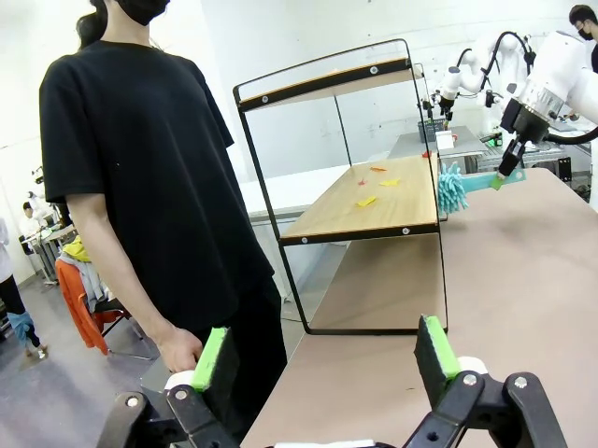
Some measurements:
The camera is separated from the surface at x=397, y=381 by 35.7 centimeters.
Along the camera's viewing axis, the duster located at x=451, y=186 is 64.3 centimeters out.
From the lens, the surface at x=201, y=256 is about 60.5 centimeters away.
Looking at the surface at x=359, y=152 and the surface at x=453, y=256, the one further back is the surface at x=359, y=152.
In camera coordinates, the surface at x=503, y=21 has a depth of 264.5 centimeters.
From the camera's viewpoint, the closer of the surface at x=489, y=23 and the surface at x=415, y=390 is the surface at x=415, y=390.
